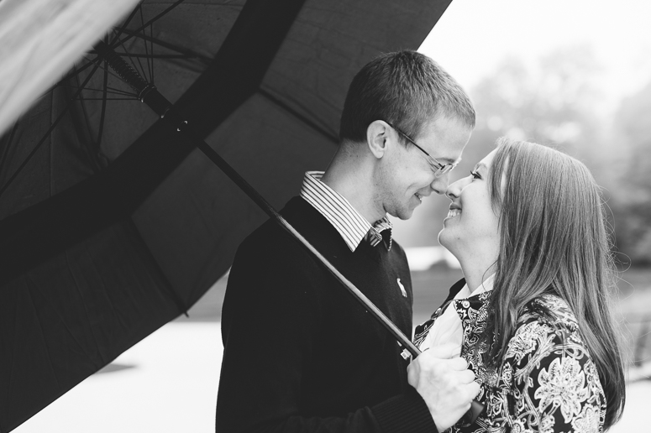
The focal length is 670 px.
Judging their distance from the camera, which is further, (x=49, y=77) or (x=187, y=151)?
(x=187, y=151)

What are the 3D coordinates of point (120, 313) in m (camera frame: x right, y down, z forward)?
(-1.00, 0.47, 3.24)

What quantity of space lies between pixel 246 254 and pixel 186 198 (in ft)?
3.48

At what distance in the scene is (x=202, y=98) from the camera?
3091 mm

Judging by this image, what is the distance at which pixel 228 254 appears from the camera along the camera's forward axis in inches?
143

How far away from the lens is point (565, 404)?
6.61 ft

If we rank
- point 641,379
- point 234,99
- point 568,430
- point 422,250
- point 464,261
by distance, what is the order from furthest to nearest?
1. point 422,250
2. point 641,379
3. point 234,99
4. point 464,261
5. point 568,430

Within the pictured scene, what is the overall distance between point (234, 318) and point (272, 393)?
1.09ft

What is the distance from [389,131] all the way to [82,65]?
1250 mm

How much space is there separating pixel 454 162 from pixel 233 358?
1274mm

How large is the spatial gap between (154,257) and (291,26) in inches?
52.4

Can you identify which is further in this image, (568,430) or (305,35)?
(305,35)

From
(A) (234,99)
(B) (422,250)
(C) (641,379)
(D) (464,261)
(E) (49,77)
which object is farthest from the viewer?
(B) (422,250)

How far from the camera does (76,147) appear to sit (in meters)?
2.88

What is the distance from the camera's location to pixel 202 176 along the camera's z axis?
11.2 feet

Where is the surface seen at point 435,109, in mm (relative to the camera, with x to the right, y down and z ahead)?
(453, -441, 2739)

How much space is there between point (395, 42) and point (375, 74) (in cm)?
52

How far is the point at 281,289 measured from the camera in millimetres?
2292

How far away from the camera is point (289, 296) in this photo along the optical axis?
229 centimetres

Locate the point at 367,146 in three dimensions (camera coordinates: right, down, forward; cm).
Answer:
(18, -30, 281)

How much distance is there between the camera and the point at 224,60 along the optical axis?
10.0 ft

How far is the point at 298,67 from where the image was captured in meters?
3.27
